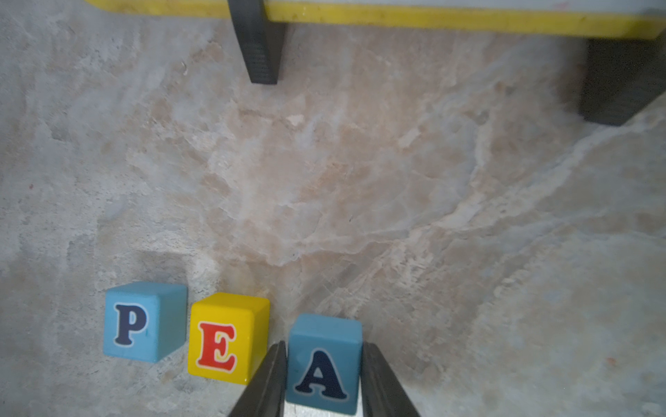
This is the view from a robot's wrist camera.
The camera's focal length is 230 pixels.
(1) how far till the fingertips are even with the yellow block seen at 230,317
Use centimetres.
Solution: 1.0 centimetres
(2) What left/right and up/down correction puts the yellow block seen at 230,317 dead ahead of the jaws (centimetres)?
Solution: Left 4.1 centimetres; up 0.8 centimetres
